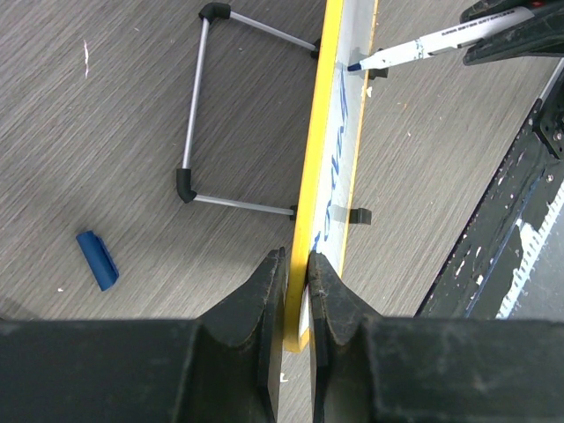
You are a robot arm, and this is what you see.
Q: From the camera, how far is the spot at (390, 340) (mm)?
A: Estimated at 34 millimeters.
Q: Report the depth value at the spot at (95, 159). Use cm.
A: 27.2 centimeters, roughly.
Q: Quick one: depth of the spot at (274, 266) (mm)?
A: Somewhere near 124 millimeters.
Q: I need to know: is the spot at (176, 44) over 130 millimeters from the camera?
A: yes
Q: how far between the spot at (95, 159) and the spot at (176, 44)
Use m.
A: That's roughly 0.105 meters.
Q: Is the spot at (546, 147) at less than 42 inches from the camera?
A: yes
